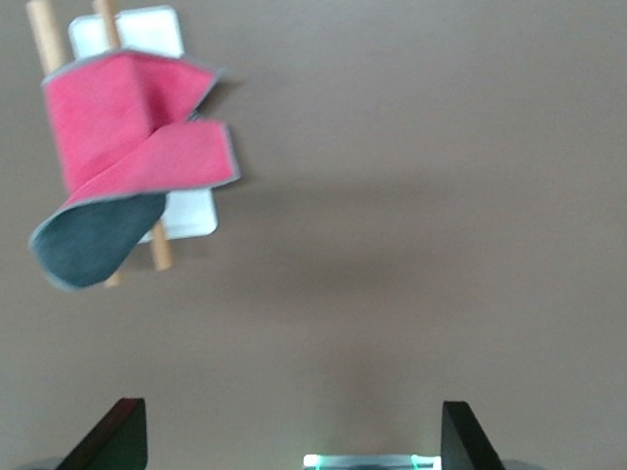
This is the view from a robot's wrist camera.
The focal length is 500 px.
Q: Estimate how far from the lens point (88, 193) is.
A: Approx. 15.9 in.
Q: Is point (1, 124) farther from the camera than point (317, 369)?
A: No.
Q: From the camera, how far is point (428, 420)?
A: Approx. 25.7 in.
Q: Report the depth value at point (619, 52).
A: Approx. 19.7 in.
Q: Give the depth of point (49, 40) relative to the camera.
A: Approx. 15.3 in.
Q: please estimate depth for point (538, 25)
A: Approx. 19.4 in.
